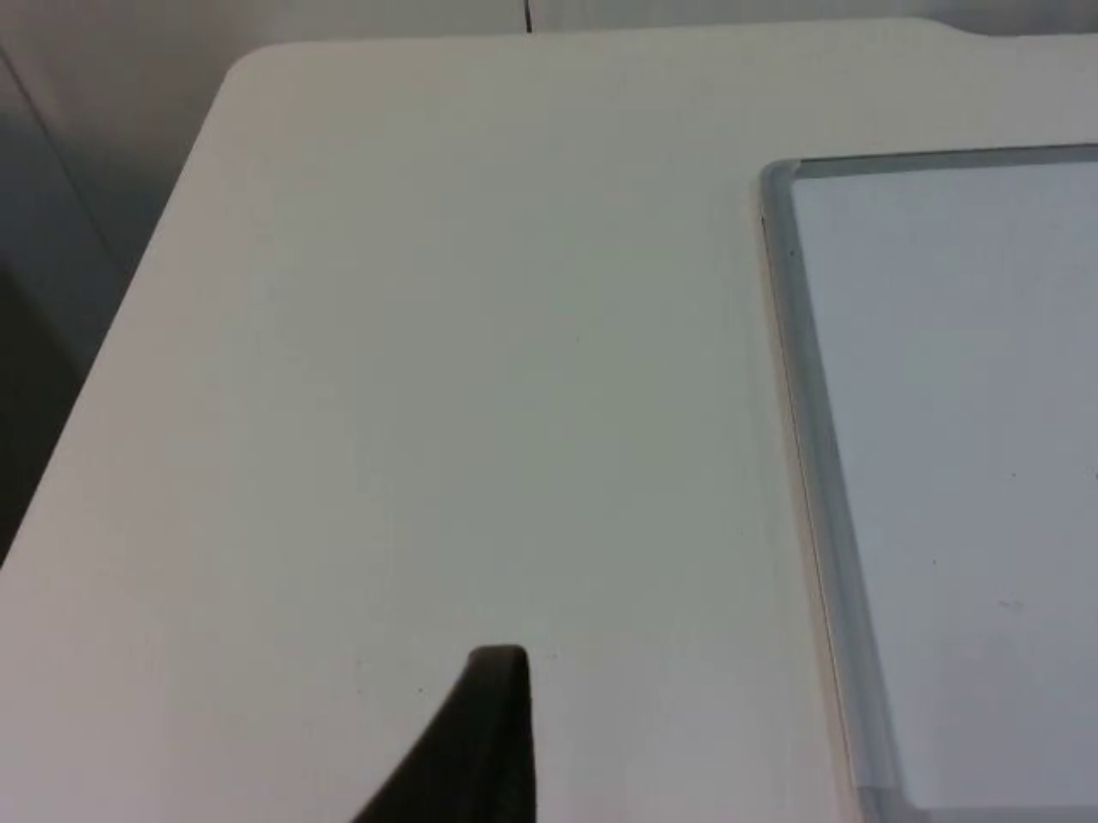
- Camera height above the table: 37.7 centimetres.
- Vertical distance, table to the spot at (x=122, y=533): 0.0 centimetres.
